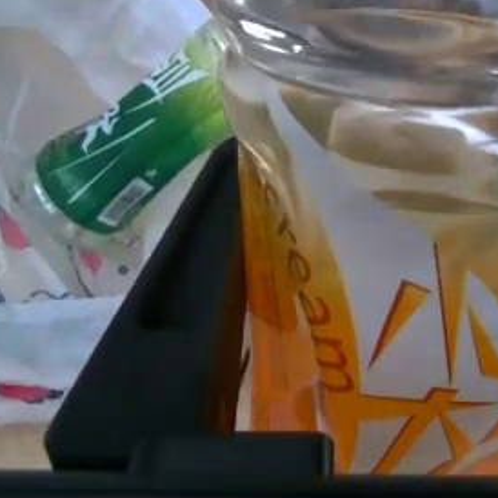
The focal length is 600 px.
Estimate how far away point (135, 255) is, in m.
0.40
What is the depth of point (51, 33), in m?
0.43
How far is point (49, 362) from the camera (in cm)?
26.6
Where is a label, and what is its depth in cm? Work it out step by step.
Pixel: (111, 160)
Edge pixels: (116, 102), (171, 176)
Size in pixels = √((171 - 116)² + (176 - 102)²) = 92 px
Actual size ≈ 5.5 cm
Distance = focal length × actual size / size in pixels = 600 × 5.5 / 92 = 35.9 cm
